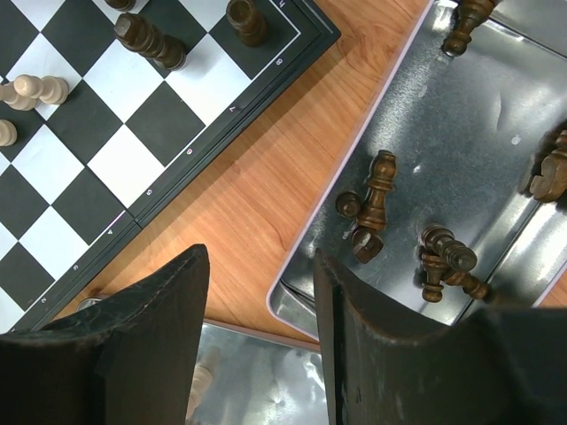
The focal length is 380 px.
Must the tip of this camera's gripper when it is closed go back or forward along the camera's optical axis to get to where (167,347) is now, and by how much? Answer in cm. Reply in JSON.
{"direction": "back", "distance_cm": 5.6}

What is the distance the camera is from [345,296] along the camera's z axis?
0.304 ft

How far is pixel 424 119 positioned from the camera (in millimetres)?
217

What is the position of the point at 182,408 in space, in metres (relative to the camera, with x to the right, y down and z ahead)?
(-0.029, 0.056, 0.108)

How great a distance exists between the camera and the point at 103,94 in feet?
0.710

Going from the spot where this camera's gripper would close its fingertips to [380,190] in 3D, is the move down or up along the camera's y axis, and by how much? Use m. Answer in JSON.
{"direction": "up", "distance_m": 0.029}

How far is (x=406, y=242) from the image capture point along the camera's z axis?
0.760 feet

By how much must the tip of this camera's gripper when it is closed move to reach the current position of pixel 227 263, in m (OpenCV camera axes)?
(-0.027, 0.016, 0.100)

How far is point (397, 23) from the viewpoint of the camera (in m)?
0.212

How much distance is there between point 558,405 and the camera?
1.18 inches

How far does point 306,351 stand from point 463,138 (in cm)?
16.3

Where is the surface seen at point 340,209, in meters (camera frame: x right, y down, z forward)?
(0.032, -0.002, 0.216)

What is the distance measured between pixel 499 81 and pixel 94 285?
284 mm

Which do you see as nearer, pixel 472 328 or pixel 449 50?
pixel 472 328

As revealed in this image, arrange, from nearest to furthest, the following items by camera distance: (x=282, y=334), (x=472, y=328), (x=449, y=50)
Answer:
(x=472, y=328)
(x=449, y=50)
(x=282, y=334)

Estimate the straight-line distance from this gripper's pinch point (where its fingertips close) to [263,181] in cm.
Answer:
9.5

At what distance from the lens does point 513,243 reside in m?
0.224

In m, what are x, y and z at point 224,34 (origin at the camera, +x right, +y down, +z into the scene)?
(-0.032, -0.097, 0.204)

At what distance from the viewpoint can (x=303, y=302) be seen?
23.3 cm

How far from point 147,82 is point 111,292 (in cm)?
14.6

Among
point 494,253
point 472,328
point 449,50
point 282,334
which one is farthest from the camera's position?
point 282,334

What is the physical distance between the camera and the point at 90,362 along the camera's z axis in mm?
55

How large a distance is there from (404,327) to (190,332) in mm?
71

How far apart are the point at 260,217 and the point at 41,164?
0.457ft

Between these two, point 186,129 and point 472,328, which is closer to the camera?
point 472,328

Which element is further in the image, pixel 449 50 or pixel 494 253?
pixel 494 253

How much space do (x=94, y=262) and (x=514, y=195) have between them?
0.256m
